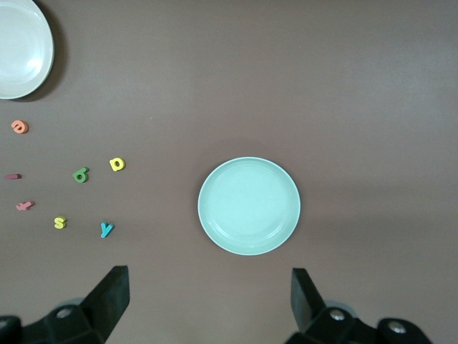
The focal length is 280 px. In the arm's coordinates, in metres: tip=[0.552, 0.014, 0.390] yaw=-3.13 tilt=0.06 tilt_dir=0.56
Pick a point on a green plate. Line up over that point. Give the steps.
Green plate: at (249, 206)
Where the gripper would land: (233, 174)
Offset right in the image ≈ 0.031 m
Offset up in the image ≈ -0.065 m
Image right, in the arm's axes = (cos(yaw), sin(yaw)) = (cos(-3.13), sin(-3.13)) = (-1.000, -0.012)
Image up, in the arm's axes = (-sin(yaw), cos(yaw)) = (0.012, -1.000)
Move = offset right * image right + offset up * image up = 0.031 * (-1.000, -0.012) + (-0.065) * (0.012, -1.000) = (-0.032, 0.065) m
New position = tip + move = (0.552, 0.014) + (-0.032, 0.065) = (0.520, 0.079) m
Length of the move = sqrt((-0.032)^2 + 0.065^2) = 0.072 m
Already lined up (within 0.02 m)? 0.072 >= 0.02, so no
